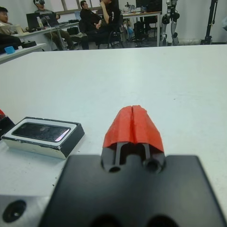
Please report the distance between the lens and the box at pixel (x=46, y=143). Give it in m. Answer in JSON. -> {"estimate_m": 0.175}
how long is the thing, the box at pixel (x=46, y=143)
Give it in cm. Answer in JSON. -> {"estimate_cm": 10.7}
